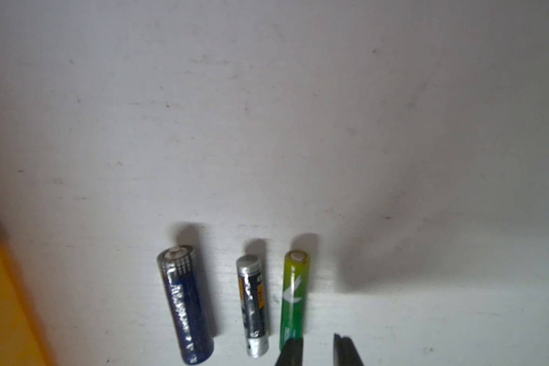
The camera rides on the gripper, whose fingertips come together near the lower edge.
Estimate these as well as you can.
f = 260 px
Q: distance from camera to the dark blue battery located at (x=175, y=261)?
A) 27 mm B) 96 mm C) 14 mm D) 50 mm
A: B)
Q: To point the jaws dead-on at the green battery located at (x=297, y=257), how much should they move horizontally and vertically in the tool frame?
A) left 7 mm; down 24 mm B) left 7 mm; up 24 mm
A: B)
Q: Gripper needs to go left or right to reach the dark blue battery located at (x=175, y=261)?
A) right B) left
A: B)
